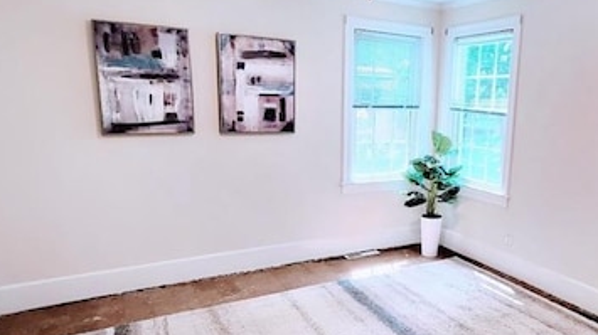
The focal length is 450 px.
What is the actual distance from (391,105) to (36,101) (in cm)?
271

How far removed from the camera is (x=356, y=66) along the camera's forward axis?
13.4 feet

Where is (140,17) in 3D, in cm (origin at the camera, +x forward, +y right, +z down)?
(340, -104, -103)

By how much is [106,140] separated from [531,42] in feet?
10.5

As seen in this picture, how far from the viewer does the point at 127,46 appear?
3.36 meters

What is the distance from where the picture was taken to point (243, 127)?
3.76m

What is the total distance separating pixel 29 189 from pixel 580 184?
12.3ft

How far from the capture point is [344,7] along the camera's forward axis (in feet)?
12.8

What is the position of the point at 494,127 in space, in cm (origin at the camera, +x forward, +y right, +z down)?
(375, 175, -36)

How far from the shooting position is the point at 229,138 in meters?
3.76

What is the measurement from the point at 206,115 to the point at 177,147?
0.32 meters

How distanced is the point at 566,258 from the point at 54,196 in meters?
3.64

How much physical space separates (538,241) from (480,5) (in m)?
2.10

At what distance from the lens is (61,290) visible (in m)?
3.52

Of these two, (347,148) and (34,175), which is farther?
(347,148)

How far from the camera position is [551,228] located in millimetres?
3165

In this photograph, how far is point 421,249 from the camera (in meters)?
4.25

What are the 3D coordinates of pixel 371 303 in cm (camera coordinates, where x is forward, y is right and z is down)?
(320, 54, 99)

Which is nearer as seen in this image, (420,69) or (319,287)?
(319,287)

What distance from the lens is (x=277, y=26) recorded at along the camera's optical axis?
147 inches
